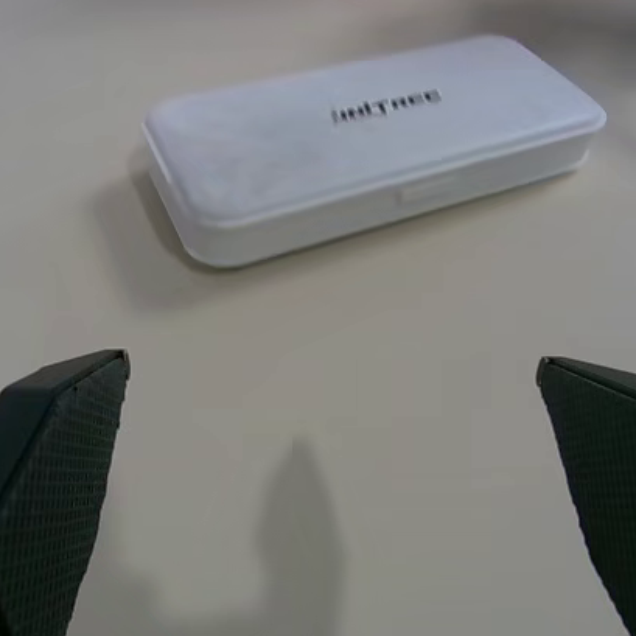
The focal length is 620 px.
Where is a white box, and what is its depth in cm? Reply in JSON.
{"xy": [370, 140], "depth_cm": 22.1}
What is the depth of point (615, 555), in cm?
7.9
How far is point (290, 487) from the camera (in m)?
0.175
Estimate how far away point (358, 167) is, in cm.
21.2
